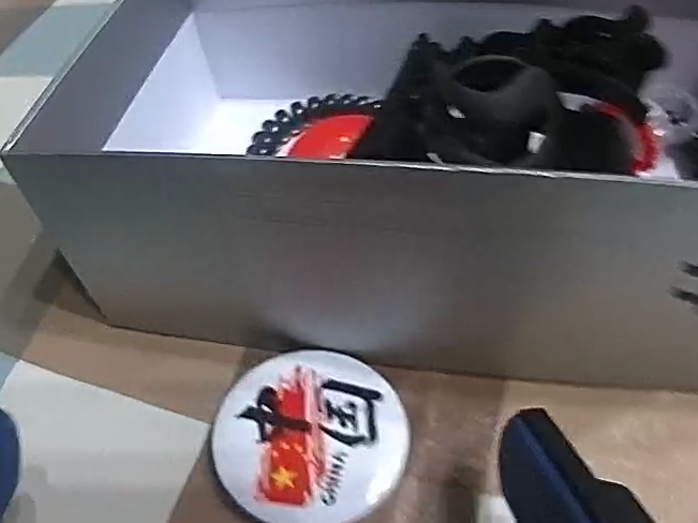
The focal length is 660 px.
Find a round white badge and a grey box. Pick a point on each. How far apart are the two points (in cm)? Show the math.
Round white badge: at (308, 437), depth ≈ 13.6 cm
Grey box: at (516, 273), depth ≈ 11.2 cm
Gap across the image ≈ 5.1 cm
Depth gap = 13.6 - 11.2 = 2.4 cm
Total distance = √(gap across the image² + depth gap²) = √(5.1² + 2.4²) = 5.6 cm
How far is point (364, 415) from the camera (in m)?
0.14
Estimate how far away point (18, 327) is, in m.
0.18
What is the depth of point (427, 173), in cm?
10.1
